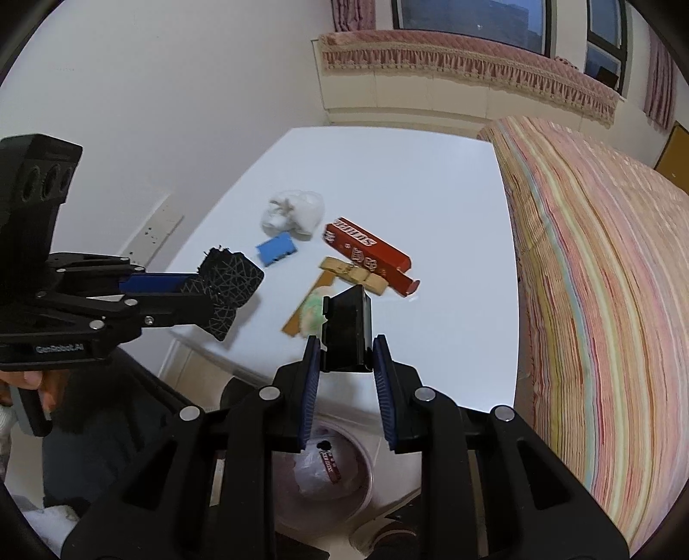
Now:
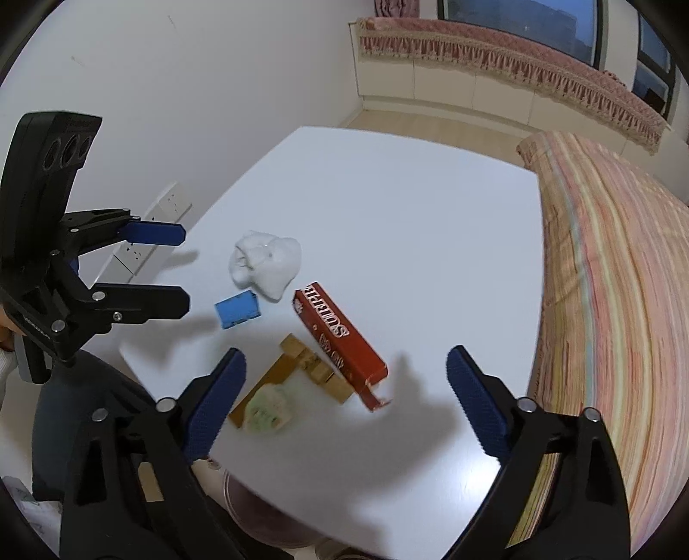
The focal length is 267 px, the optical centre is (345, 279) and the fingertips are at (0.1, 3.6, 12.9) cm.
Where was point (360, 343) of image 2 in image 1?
[386, 247]
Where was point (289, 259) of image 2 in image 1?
[318, 202]
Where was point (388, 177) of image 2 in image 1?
[376, 154]
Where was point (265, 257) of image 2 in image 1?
[301, 200]
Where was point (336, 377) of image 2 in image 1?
[372, 276]
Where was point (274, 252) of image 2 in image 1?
[307, 197]
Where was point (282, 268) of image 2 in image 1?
[315, 208]
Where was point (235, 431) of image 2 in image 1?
[290, 342]
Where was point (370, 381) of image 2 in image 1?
[400, 269]
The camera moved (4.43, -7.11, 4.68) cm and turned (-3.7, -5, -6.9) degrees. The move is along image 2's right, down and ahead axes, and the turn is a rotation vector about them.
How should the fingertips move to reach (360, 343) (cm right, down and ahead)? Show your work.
Match in image 1: (386, 247)
Lens distortion: small
Corrected for the turn = (386, 247) rotated by (3.7, 5, 6.9) degrees = (415, 235)
Disparity in y = 235 - 343 = -108 px
Pixels from centre = 235 - 279 = -44 px
Depth = (focal length × move down - pixels from centre × move ahead) / disparity = (267 × (-7.11) - (-44) × 4.68) / (-108) = (-1898.37 - (-205.92)) / (-108) = -1692.45 / (-108) = 15.7 cm
Right of the camera = (x - centre x) × depth / focal length = (360 - 345) × 15.7 / 267 = 0.9 cm
Down from the camera = (y - centre y) × depth / focal length = (343 - 279) × 15.7 / 267 = 3.8 cm
Offset = (right, down, depth) - fingertips = (0.9, 3.8, 15.7) - (0.1, 3.6, 12.9) = (0.8, 0.2, 2.8) cm
Between the fingers? no
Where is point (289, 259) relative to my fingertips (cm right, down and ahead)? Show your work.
Match in image 1: (318, 202)
Lens distortion: small
Corrected for the turn = (318, 202) rotated by (3.7, 5, 6.9) degrees = (352, 182)
Disparity in y = 182 - 259 = -77 px
Pixels from centre = 182 - 279 = -97 px
Depth = (focal length × move down - pixels from centre × move ahead) / disparity = (267 × (-7.11) - (-97) × 4.68) / (-77) = (-1898.37 - (-453.96)) / (-77) = -1444.41 / (-77) = 18.8 cm
Right of the camera = (x - centre x) × depth / focal length = (289 - 345) × 18.8 / 267 = -3.9 cm
Down from the camera = (y - centre y) × depth / focal length = (259 - 279) × 18.8 / 267 = -1.4 cm
Offset = (right, down, depth) - fingertips = (-3.9, -1.4, 18.8) - (0.1, 3.6, 12.9) = (-4.0, -5.0, 5.9) cm
Between the fingers? no
